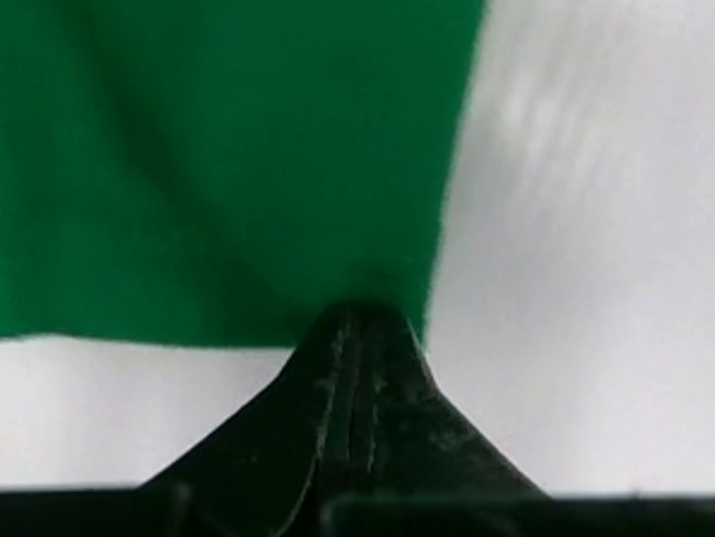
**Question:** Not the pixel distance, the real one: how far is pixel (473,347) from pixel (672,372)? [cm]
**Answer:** 3.7 cm

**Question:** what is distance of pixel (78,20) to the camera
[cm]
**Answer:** 13.2 cm

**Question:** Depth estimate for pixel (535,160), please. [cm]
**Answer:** 14.4 cm

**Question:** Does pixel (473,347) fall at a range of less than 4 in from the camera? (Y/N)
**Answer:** N

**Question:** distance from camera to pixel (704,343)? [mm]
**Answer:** 165 mm

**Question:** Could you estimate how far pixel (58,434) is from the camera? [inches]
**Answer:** 6.9 in

